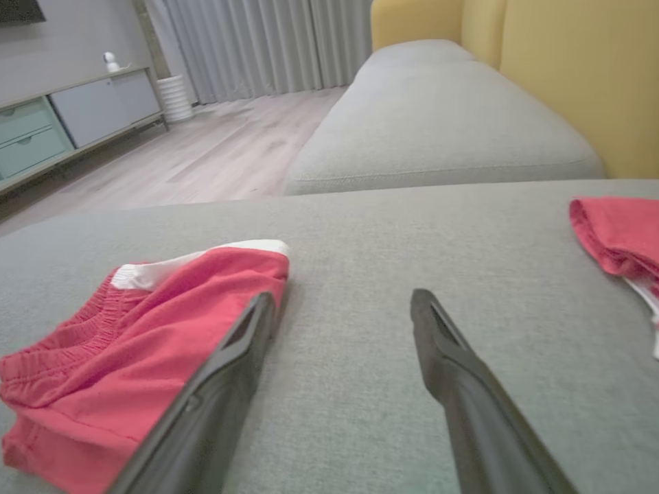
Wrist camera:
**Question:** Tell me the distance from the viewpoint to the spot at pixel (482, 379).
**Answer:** 7.2 centimeters from the camera.

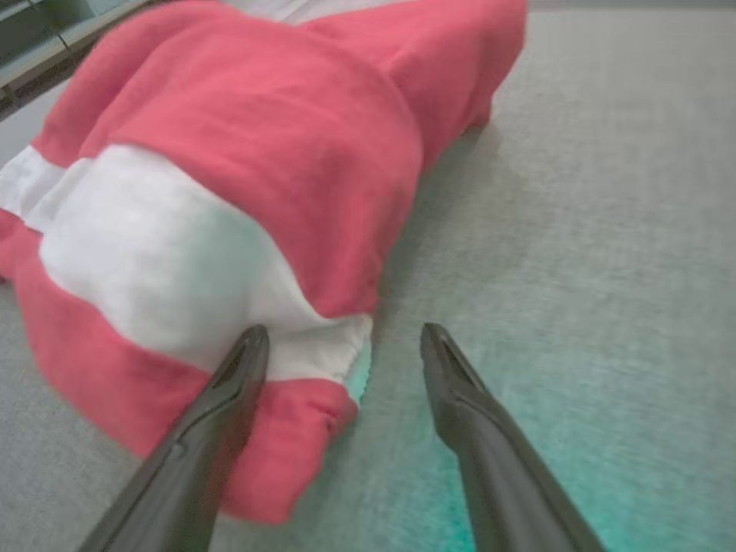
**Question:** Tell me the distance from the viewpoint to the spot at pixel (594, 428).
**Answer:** 9.9 centimeters from the camera.

